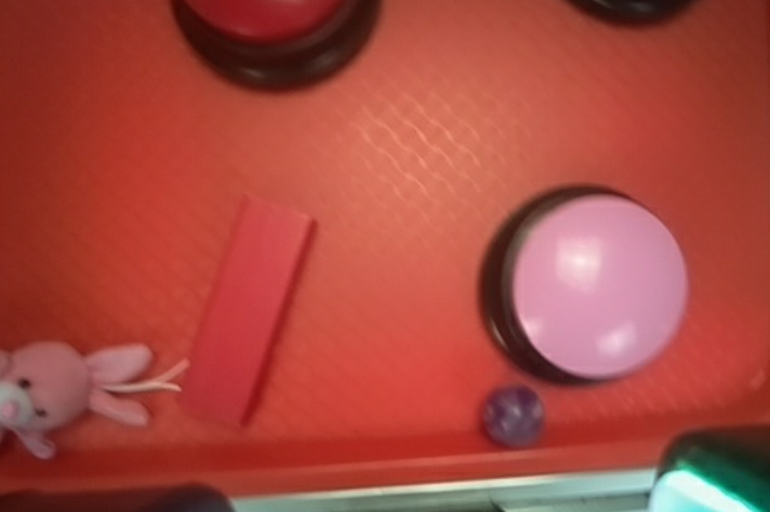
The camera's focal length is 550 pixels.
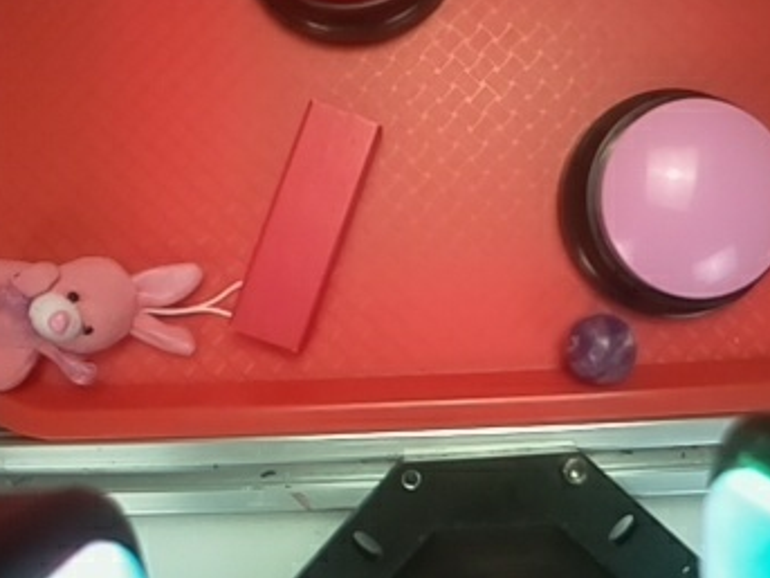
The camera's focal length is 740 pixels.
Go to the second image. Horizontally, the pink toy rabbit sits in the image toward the left.
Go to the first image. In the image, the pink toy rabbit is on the left.
